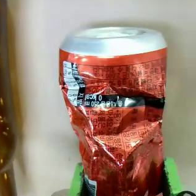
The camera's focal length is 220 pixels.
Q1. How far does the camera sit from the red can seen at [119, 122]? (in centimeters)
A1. Estimated at 10.1cm.

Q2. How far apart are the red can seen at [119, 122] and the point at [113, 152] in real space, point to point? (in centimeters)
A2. Best guess: 1.4cm.

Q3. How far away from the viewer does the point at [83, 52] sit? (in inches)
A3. 3.7in, roughly.

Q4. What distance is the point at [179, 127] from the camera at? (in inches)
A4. Its depth is about 5.6in.

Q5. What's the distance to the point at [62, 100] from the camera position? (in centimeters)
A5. It's about 15.1cm away.

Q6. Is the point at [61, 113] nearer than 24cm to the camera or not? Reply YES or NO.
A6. YES

